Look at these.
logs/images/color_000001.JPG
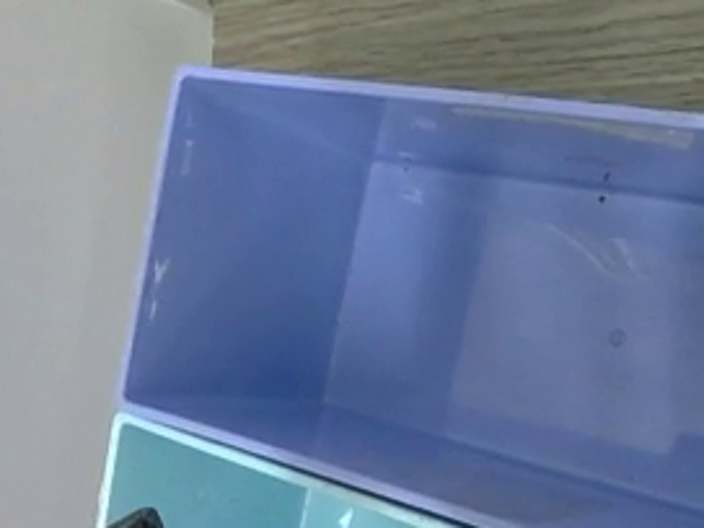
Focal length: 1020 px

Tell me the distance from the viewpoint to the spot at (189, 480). Approx. 24.4 centimetres.
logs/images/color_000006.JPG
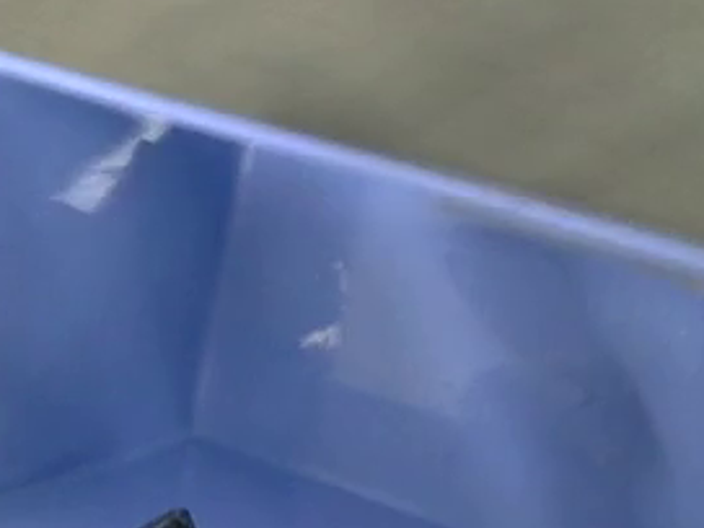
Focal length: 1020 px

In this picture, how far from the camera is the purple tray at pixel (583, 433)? Approx. 19.2 centimetres.
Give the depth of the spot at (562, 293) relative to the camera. Approx. 19.2 centimetres.
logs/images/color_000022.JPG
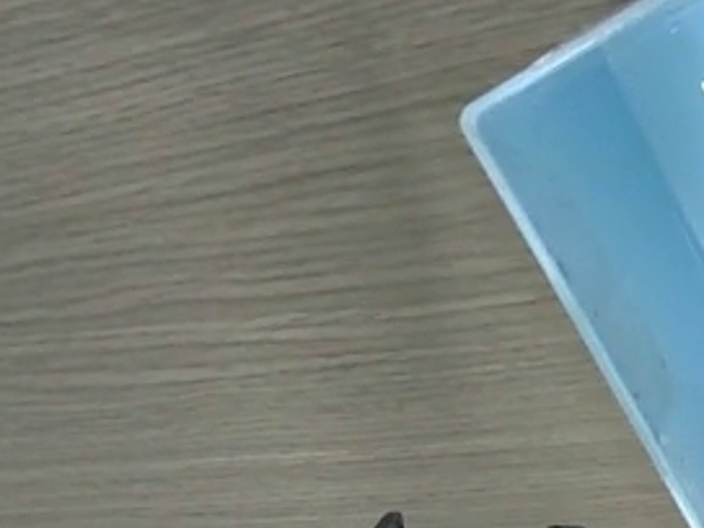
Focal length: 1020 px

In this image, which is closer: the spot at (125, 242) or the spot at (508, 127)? The spot at (508, 127).
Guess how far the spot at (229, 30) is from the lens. Approx. 24.0 centimetres.
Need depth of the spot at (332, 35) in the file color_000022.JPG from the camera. Approx. 23.0 centimetres.
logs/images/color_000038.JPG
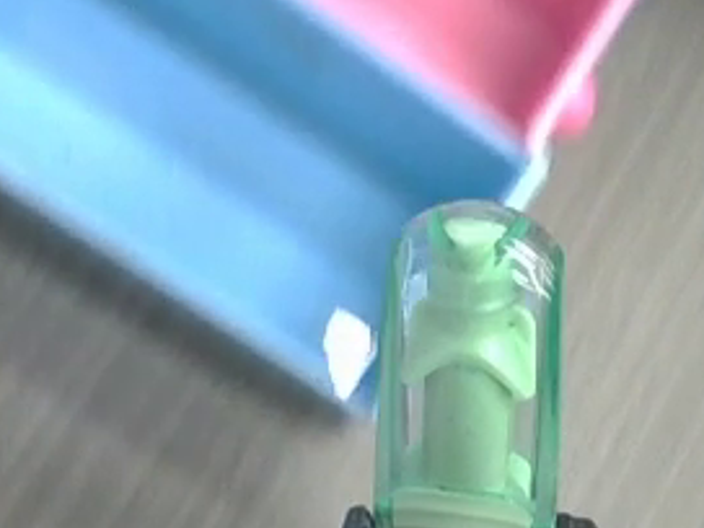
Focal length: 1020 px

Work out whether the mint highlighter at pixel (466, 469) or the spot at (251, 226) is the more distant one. The spot at (251, 226).
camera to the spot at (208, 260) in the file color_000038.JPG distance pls Approx. 30.3 centimetres.
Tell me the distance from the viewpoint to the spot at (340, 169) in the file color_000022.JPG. Approx. 23.9 centimetres.
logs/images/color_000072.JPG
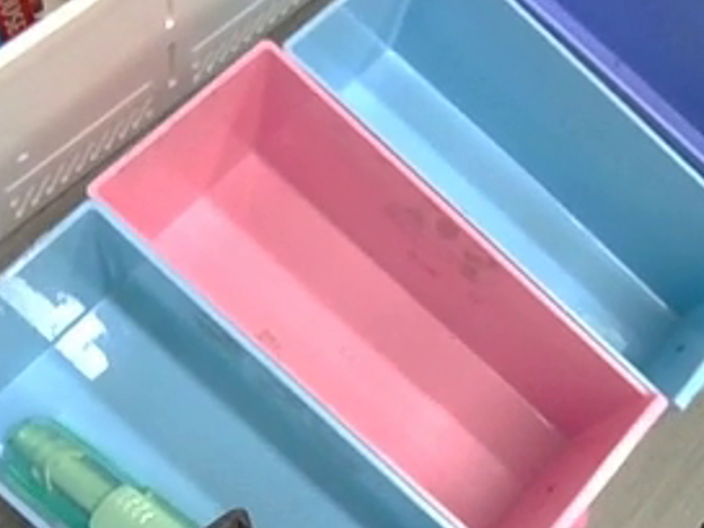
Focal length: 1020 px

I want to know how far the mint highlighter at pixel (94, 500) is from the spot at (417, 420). Approx. 11.2 centimetres.
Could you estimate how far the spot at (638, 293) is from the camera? Approx. 39.6 centimetres.
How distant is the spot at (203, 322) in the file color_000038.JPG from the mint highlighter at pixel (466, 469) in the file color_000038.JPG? Approx. 18.1 centimetres.
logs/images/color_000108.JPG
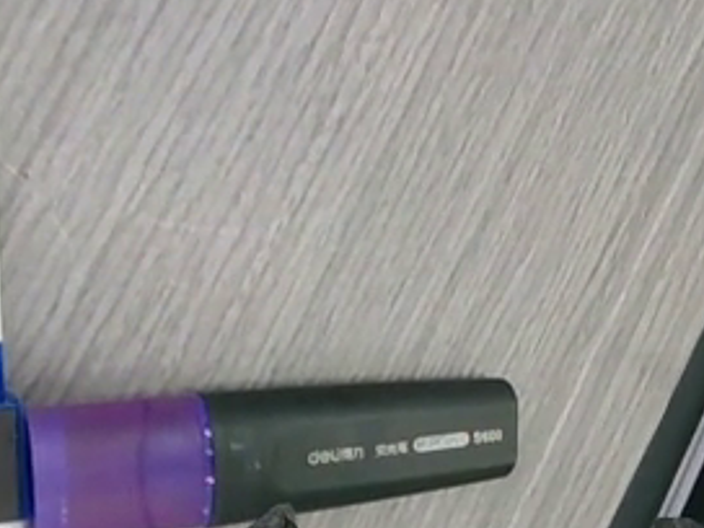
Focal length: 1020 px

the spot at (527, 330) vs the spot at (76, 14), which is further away The spot at (527, 330).
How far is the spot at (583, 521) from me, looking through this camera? Approx. 25.4 centimetres.
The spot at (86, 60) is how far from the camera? Approx. 20.5 centimetres.
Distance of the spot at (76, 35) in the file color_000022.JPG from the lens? Approx. 25.7 centimetres.
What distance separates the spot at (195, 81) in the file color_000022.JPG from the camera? Approx. 24.8 centimetres.
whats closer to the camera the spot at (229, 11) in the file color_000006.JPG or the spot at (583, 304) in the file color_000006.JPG The spot at (583, 304) in the file color_000006.JPG.
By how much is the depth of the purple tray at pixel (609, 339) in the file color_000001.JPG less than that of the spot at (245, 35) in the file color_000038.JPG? 5.0 centimetres.
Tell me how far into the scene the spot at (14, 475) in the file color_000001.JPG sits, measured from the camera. Approx. 28.7 centimetres.
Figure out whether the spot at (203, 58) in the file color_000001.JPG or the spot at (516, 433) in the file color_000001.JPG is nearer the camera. The spot at (516, 433) in the file color_000001.JPG.
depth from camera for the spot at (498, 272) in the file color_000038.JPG Approx. 12.8 centimetres.
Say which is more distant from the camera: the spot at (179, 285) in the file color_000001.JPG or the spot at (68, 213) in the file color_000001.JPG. The spot at (68, 213) in the file color_000001.JPG.
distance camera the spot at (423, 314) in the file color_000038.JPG Approx. 13.2 centimetres.
